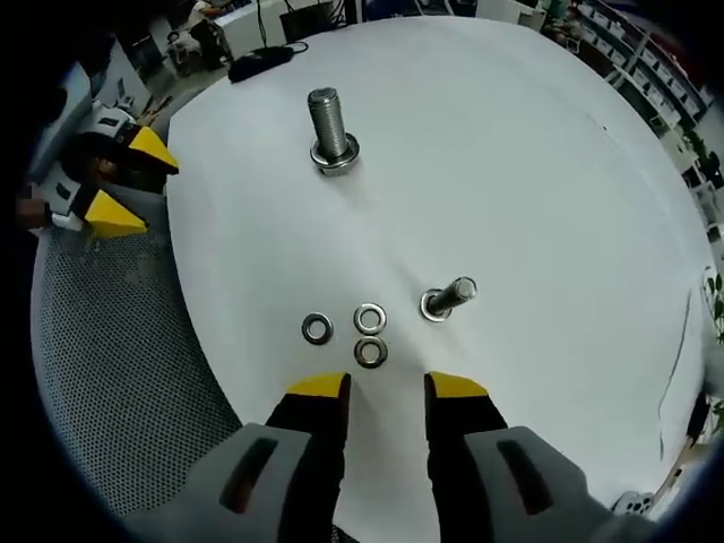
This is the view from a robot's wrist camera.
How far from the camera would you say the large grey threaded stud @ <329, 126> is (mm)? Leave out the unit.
129
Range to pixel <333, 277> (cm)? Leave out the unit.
14.9
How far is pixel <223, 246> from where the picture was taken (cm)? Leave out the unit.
15.9
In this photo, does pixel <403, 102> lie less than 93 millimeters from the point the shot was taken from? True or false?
False
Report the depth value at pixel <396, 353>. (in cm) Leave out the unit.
13.5
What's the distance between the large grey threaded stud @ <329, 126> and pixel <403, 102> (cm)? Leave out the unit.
11.5
